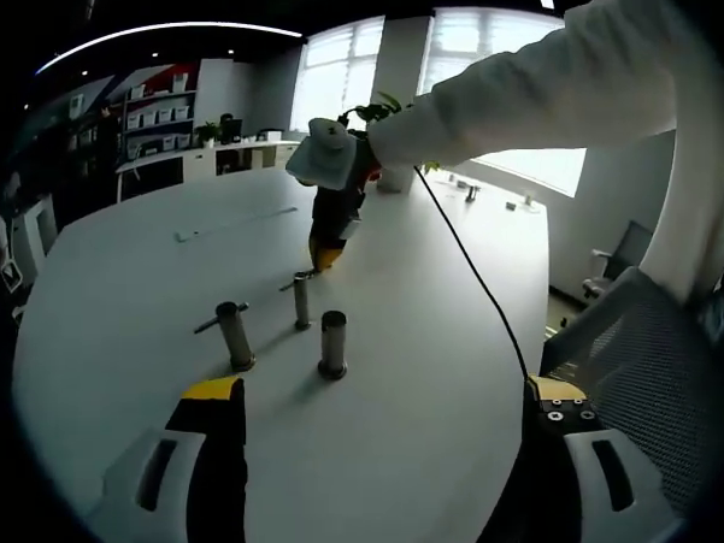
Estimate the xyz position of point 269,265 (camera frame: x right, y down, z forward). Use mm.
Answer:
(-139, -9, 364)

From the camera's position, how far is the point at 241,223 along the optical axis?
489 mm

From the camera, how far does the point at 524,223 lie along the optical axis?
83.8cm

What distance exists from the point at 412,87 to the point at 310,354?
2.902 metres

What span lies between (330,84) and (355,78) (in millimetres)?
522

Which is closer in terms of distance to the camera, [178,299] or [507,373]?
[507,373]

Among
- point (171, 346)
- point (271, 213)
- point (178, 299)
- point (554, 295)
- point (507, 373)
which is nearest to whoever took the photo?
point (171, 346)

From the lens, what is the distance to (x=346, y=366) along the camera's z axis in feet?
0.749

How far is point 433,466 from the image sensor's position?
14.7 cm

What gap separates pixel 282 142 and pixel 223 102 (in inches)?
107.24

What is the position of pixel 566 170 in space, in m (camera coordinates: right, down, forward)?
(1.773, -0.897, 1.566)

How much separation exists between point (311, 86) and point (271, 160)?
156.0 centimetres

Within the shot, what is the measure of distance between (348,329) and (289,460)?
0.156 metres

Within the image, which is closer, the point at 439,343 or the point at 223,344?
the point at 223,344

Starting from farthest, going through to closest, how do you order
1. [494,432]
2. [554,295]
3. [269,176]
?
[554,295]
[269,176]
[494,432]

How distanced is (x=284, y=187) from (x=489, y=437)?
2.702 ft

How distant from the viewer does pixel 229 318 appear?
0.580 feet

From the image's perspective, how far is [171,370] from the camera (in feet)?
0.597

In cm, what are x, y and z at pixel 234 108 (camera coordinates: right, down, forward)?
(-279.1, -343.7, 413.1)

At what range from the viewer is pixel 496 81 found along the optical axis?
15.2cm

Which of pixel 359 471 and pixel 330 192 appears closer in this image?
pixel 359 471

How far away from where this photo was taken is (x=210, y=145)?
2567mm

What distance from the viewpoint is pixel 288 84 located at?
3553 mm
